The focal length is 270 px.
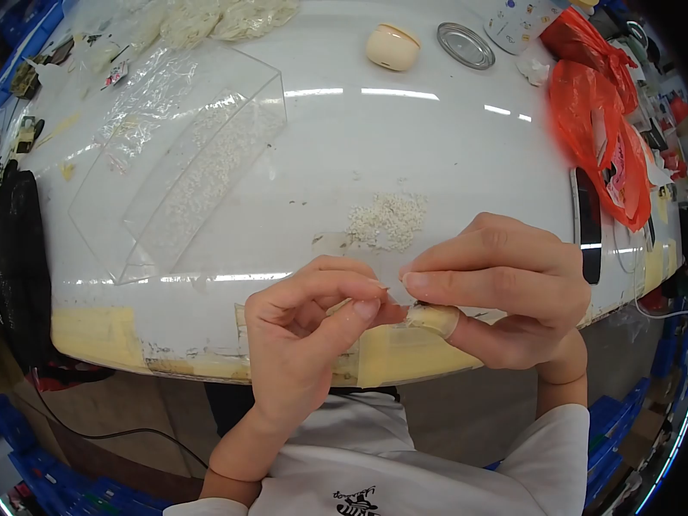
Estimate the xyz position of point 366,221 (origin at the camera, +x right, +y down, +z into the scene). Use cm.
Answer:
(1.8, -2.9, 20.9)

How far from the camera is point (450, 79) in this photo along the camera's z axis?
8.65 inches

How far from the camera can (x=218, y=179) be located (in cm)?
19.4

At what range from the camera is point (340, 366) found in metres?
0.206

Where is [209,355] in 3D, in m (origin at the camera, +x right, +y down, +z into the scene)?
(-0.116, 0.085, 0.197)

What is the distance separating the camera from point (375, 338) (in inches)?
8.01

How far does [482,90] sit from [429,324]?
274mm

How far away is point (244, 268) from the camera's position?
202 millimetres

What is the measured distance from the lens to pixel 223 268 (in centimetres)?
20.0

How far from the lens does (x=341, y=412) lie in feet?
1.045

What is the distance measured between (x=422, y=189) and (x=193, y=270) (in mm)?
207

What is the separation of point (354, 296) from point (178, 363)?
18.7 centimetres

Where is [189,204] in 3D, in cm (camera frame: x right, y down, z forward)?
(-12.9, -4.6, 19.2)

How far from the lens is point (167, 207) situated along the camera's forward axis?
189mm

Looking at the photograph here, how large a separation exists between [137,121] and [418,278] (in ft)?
0.974

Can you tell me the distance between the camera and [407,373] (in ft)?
0.691
